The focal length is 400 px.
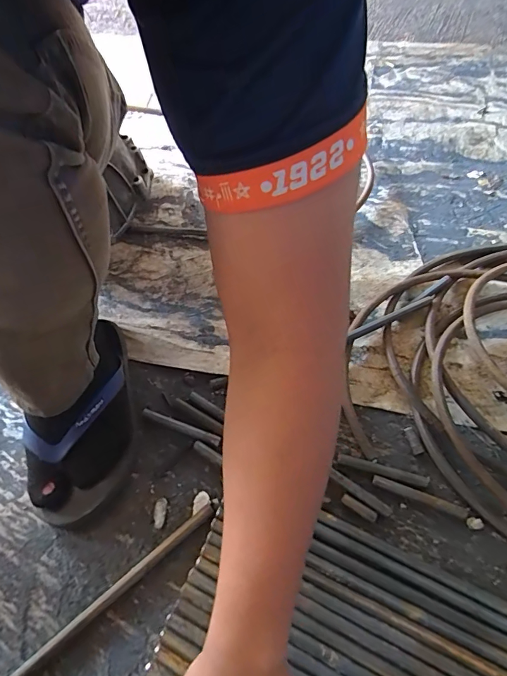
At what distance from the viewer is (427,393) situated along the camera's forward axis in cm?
47.7

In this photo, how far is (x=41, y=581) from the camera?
395 millimetres

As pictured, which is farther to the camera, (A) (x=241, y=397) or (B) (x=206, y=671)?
(B) (x=206, y=671)

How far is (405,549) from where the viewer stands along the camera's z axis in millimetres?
387

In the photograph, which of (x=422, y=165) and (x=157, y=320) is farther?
(x=422, y=165)

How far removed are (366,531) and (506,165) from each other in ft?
2.322

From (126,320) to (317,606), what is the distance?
0.405 meters

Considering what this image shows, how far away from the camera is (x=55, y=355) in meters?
0.337

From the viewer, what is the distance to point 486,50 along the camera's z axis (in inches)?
37.33

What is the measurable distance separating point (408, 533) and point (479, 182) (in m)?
0.615

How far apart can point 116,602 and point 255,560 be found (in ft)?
0.714

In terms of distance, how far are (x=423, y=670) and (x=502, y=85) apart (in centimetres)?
104.0

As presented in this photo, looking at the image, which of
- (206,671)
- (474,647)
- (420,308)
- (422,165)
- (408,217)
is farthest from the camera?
(422,165)

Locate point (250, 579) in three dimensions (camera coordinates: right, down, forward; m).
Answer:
(-0.002, 0.147, 0.251)

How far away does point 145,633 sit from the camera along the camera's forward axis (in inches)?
14.45

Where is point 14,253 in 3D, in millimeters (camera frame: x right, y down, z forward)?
(-114, -40, 191)

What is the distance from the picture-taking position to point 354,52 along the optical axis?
17.5 cm

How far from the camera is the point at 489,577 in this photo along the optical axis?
1.211 feet

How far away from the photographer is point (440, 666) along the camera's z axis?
330 mm

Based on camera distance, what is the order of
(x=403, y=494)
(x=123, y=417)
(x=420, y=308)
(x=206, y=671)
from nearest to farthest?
(x=206, y=671), (x=403, y=494), (x=123, y=417), (x=420, y=308)

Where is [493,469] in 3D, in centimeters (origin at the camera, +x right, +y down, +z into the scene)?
(24.0, 13.1, 40.6)

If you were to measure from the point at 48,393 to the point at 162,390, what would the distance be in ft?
0.513
